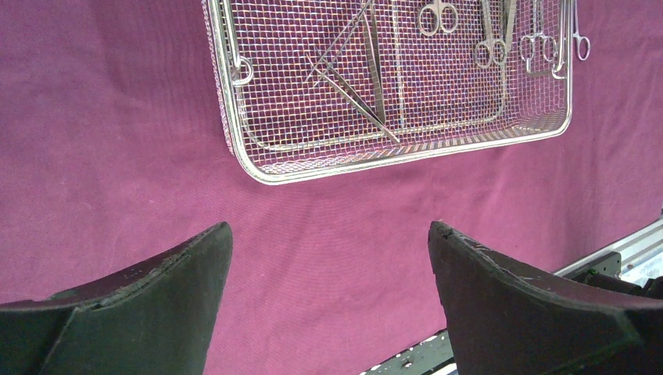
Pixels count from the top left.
The straight-line distance between the gripper tips and the cloth at <123, 176> is 17.3 cm.
For the fingertips to be even with the scissors at <486, 44>, the arm must advance 27.7 cm.
The lateral correction needed for the scissors at <486, 44> is to the right.
